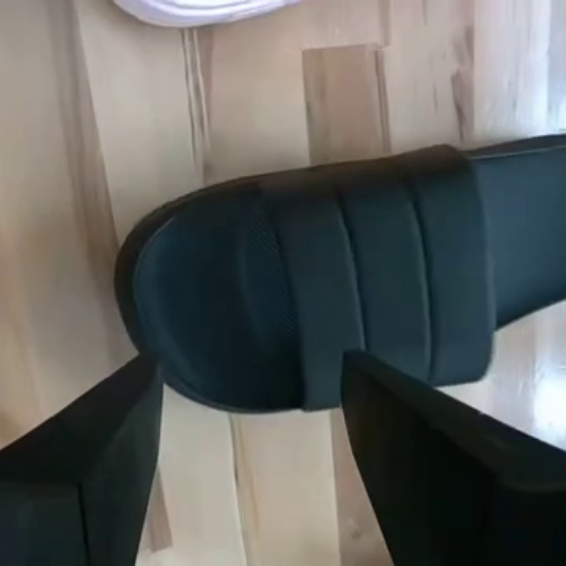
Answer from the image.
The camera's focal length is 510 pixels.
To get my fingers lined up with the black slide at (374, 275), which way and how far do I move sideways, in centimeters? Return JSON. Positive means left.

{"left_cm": -4.6}

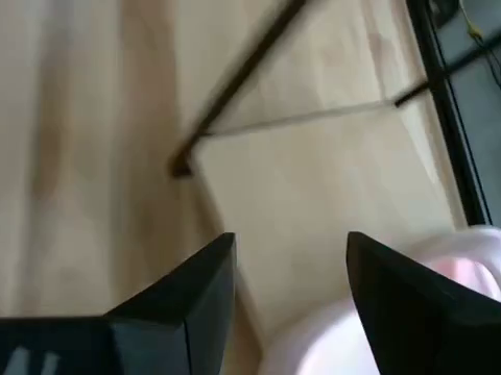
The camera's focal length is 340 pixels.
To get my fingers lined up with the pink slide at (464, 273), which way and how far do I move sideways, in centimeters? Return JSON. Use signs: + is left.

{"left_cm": -12.3}

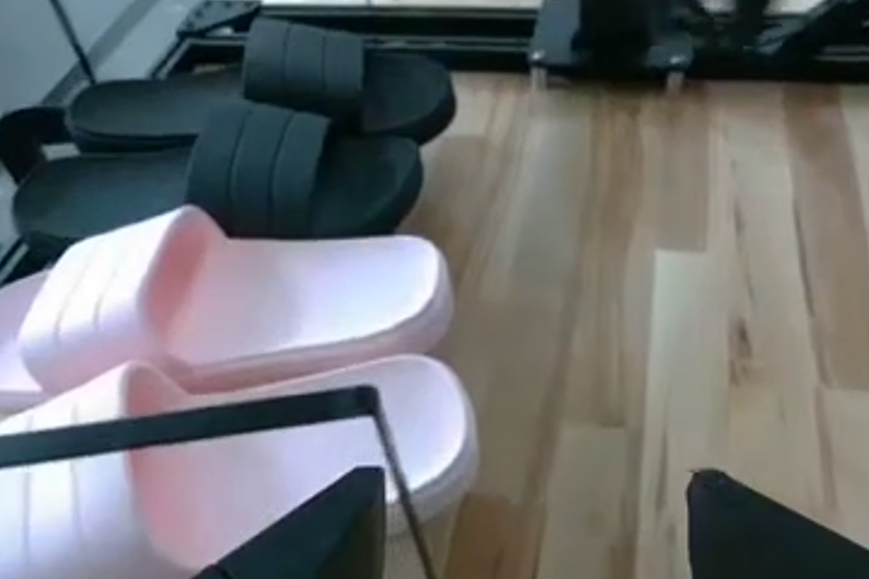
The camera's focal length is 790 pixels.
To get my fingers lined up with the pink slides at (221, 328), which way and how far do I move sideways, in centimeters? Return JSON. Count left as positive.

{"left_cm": 13.5}

